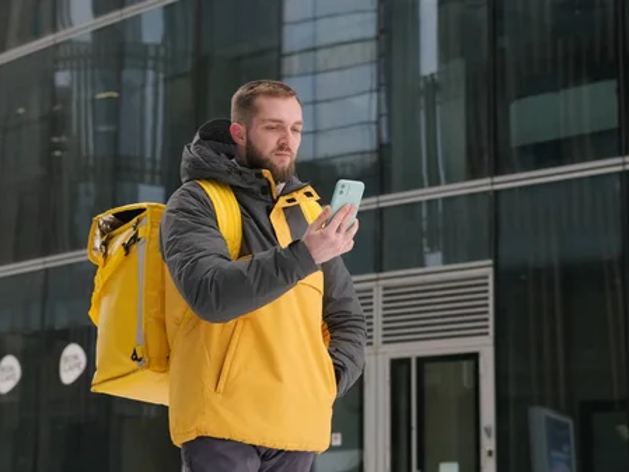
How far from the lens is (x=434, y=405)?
11.0 meters

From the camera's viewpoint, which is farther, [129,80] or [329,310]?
[129,80]

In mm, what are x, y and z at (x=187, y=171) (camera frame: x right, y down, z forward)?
(-308, -156, 2936)

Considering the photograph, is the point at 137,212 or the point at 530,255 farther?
the point at 530,255

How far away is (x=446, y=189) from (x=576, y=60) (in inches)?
65.1

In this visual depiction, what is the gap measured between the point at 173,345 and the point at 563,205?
318 inches

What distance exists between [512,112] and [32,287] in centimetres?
734

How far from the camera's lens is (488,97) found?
11.2 m

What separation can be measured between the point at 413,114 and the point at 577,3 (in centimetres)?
189

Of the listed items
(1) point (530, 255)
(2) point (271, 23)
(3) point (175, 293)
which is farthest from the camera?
(2) point (271, 23)

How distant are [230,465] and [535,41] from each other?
8.89m

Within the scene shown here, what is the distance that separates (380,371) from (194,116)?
170 inches

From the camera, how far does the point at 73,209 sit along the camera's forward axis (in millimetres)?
15356

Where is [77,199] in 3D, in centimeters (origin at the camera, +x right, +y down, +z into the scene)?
(-298, -46, 1530)

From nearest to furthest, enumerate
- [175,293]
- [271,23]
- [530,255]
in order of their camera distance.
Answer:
[175,293]
[530,255]
[271,23]

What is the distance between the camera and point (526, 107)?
1090 centimetres

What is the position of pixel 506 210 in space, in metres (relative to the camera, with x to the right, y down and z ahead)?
(1.70, -0.22, 10.82)

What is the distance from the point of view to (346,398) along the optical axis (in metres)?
11.6

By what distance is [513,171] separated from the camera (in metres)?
10.9

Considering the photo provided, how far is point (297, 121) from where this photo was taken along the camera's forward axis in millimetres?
2951

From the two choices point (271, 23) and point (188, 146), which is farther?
point (271, 23)

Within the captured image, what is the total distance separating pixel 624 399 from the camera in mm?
9763

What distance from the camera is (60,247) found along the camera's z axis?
15.4 metres
